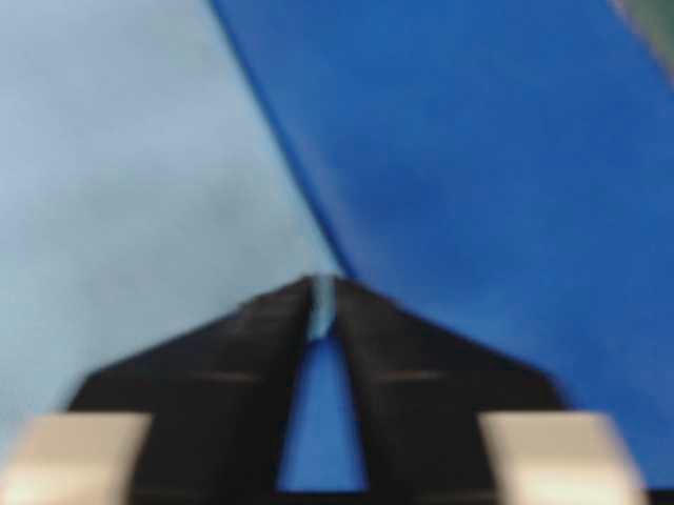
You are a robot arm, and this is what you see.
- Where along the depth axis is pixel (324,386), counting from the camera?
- 25.7 centimetres
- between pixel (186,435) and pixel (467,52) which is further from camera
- pixel (467,52)
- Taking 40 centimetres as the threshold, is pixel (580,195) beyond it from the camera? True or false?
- false
